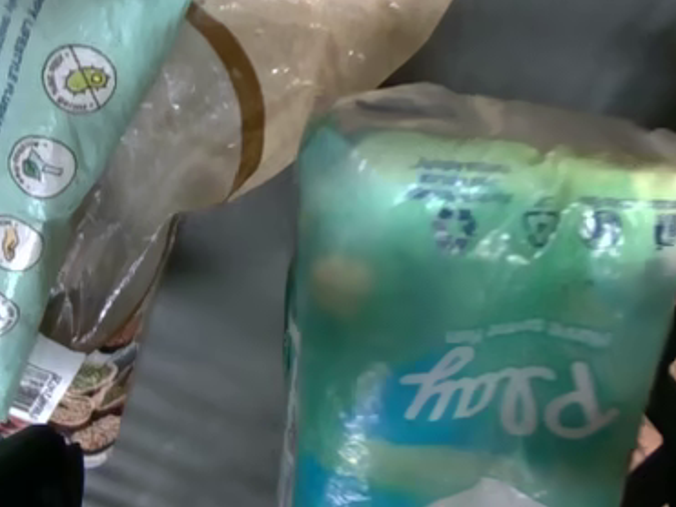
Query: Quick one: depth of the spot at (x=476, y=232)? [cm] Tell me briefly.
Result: 8.0 centimetres, roughly.
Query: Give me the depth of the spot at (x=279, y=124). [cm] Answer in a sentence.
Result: That's 18.3 centimetres.
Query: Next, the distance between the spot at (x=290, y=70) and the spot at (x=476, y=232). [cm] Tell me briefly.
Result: Estimated: 11.5 centimetres.
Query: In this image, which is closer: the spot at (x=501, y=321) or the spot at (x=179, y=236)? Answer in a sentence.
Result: That would be the spot at (x=501, y=321).
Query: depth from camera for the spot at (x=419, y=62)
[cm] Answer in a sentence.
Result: I'd estimate 19.2 centimetres.
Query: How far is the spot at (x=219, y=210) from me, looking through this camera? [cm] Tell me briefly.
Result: Maybe 21.3 centimetres.
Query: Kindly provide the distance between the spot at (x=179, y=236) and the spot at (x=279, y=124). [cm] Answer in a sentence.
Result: The distance is about 6.1 centimetres.
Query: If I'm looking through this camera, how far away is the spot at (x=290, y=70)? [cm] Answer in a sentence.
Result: I'd estimate 17.7 centimetres.
